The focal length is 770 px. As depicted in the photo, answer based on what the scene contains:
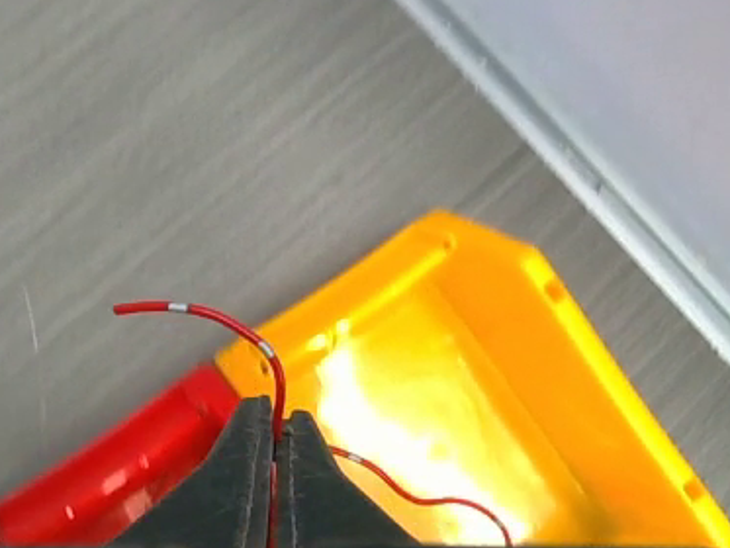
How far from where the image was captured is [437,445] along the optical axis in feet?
1.129

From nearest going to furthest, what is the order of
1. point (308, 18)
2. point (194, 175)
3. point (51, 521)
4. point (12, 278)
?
1. point (51, 521)
2. point (12, 278)
3. point (194, 175)
4. point (308, 18)

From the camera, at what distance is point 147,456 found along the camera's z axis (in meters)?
0.282

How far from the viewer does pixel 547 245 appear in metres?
0.382

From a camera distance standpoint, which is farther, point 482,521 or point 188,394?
point 482,521

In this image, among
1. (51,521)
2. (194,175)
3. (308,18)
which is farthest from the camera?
(308,18)

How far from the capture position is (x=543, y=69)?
1.317 ft

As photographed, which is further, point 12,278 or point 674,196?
point 674,196

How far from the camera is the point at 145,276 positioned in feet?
1.124

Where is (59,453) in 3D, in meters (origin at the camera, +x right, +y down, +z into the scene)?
(-0.133, 0.078, 0.318)

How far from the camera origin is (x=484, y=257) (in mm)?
308

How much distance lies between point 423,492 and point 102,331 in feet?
0.526

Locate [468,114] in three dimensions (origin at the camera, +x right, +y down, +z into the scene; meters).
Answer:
(0.050, -0.078, 0.391)

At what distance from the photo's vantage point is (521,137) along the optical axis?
0.393 metres

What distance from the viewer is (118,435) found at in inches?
11.42

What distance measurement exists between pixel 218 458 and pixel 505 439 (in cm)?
25.9

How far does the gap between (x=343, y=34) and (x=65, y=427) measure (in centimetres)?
23.0

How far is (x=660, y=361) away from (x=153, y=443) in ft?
0.795

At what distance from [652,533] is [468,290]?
0.121 metres

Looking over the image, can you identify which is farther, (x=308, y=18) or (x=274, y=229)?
(x=308, y=18)

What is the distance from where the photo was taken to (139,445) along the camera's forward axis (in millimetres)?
284

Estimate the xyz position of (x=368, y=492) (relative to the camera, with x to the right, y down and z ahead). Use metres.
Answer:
(0.001, 0.097, 0.334)

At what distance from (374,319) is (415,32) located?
6.05 inches
